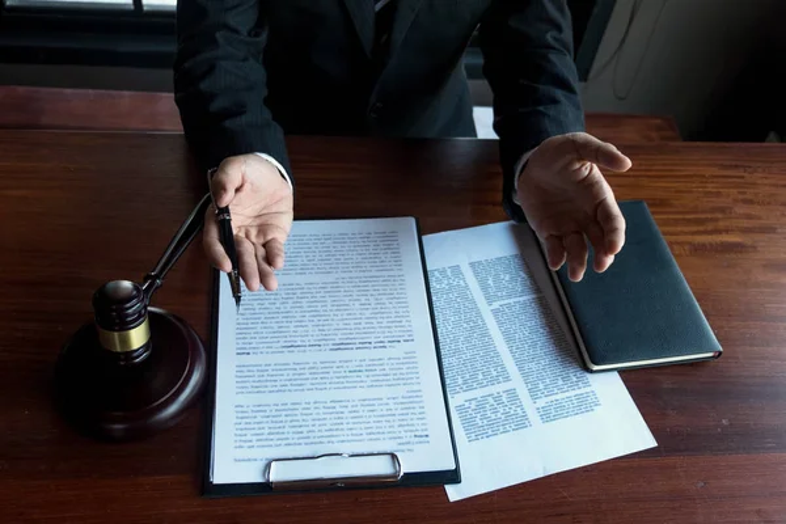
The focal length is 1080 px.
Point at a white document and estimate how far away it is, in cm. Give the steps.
Pixel: (518, 364)
Opposite edges: (460, 231), (562, 469)
Apparent span = sqrt((562 - 460)^2 + (469 - 231)^2) = 259 px
Real span: about 26.1 cm
Distance = focal length * real span / apparent span = 1080 * 26.1 / 259 = 108.8 cm
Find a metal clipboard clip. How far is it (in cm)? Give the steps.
Pixel: (333, 470)
Opposite edges: (265, 474), (400, 468)
Apparent span = sqrt((400 - 265)^2 + (474 - 468)^2) = 135 px
Real span: about 12.4 cm
Distance = focal length * real span / apparent span = 1080 * 12.4 / 135 = 99.2 cm
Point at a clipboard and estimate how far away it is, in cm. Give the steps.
Pixel: (325, 463)
Opposite edges: (205, 447), (451, 429)
Apparent span = sqrt((451 - 205)^2 + (447 - 429)^2) = 247 px
Real span: about 22.7 cm
Distance = focal length * real span / apparent span = 1080 * 22.7 / 247 = 99.3 cm
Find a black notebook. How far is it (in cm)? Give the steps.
Pixel: (637, 305)
Opposite edges: (620, 205), (659, 364)
Apparent span = sqrt((659 - 620)^2 + (364 - 205)^2) = 164 px
Real span: about 17.4 cm
Distance = focal length * real span / apparent span = 1080 * 17.4 / 164 = 114.6 cm
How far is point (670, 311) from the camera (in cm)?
114.5
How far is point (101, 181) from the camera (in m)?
1.223
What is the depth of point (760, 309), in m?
1.177
